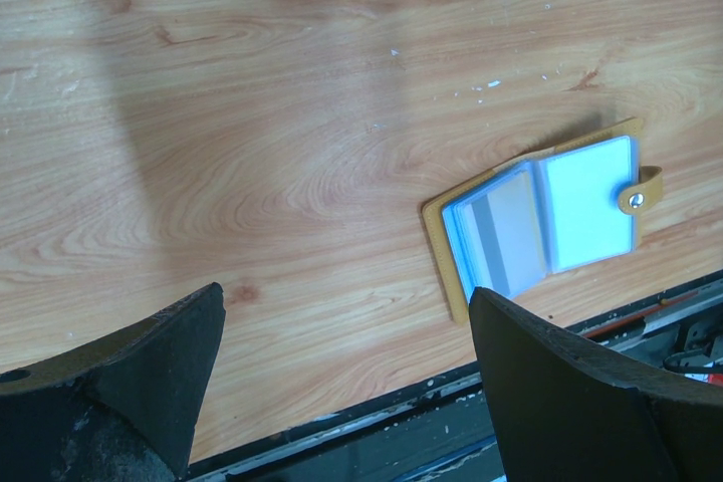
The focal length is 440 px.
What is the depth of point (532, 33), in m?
0.26
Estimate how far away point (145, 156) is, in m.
0.21
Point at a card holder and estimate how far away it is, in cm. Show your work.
Location: (515, 223)
Edge pixels: (436, 263), (659, 167)
Apparent size = sqrt((659 - 436)^2 + (263 - 167)^2) = 243 px
True size ≈ 16.5 cm
Distance = focal length * true size / apparent size = 440 * 16.5 / 243 = 29.9 cm
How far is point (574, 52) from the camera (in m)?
0.28
